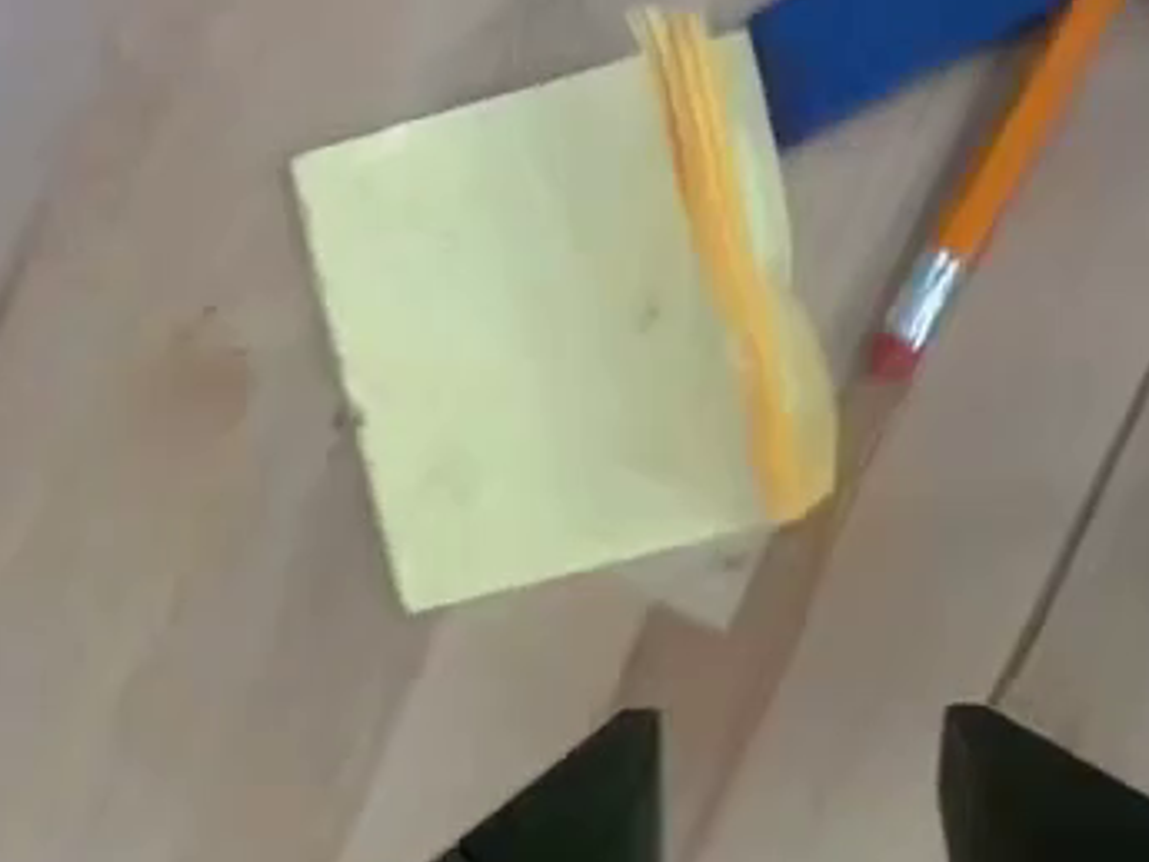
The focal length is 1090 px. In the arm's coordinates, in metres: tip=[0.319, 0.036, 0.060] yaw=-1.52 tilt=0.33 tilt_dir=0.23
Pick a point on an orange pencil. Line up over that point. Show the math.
Orange pencil: at (1054, 74)
Where the gripper would land: (813, 683)
Offset right in the picture ≈ 0.036 m
Offset up in the picture ≈ 0.094 m
Picture right, in the arm's axes = (cos(yaw), sin(yaw)) = (cos(-1.52), sin(-1.52)) = (0.051, -0.999)
Picture up, in the arm's axes = (-sin(yaw), cos(yaw)) = (0.999, 0.051)
Move = offset right · picture right + offset up · picture up = 0.036 · (0.051, -0.999) + 0.094 · (0.999, 0.051) = (0.096, -0.031) m
Target = tip + move = (0.319, 0.036) + (0.096, -0.031) = (0.415, 0.005) m
Distance to move = √(0.096² + (-0.031)²) = 0.101 m
Already lined up (within 0.02 m)? 0.101 ≥ 0.02, so no
